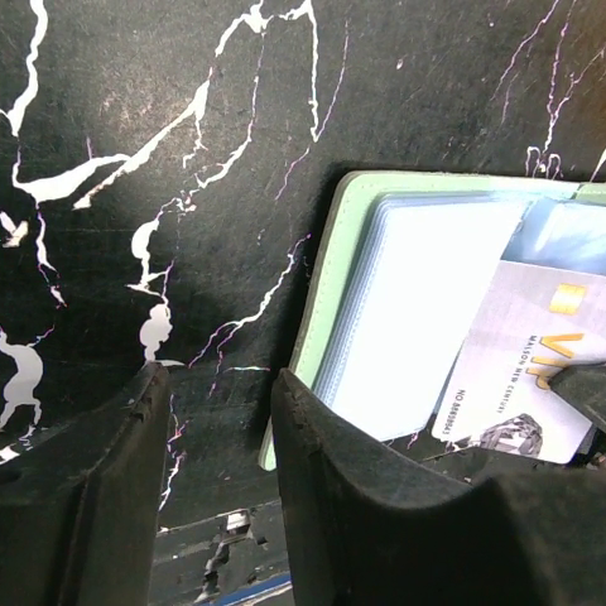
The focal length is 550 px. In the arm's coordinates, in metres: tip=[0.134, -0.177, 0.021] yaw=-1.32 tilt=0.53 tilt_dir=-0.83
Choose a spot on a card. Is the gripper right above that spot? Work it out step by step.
Card: at (561, 318)
Spot straight below the gripper: (206, 357)
Gap right in the picture ~ 0.120 m
Gap up in the picture ~ -0.009 m (measured in the arm's xy plane; from this camera angle, the point appears above the landing spot)
Picture right, in the arm's axes = (cos(yaw), sin(yaw)) = (cos(-1.32), sin(-1.32)) = (0.248, -0.969)
Picture up, in the arm's axes = (-sin(yaw), cos(yaw)) = (0.969, 0.248)
Move = gap right * picture right + gap up * picture up = 0.120 * (0.248, -0.969) + (-0.009) * (0.969, 0.248) = (0.021, -0.119) m
Goal = tip + move = (0.134, -0.177) + (0.021, -0.119) = (0.155, -0.296) m
Distance to move = sqrt(0.021**2 + (-0.119)**2) = 0.121 m
Lined up (within 0.02 m)? 0.121 >= 0.02, so no
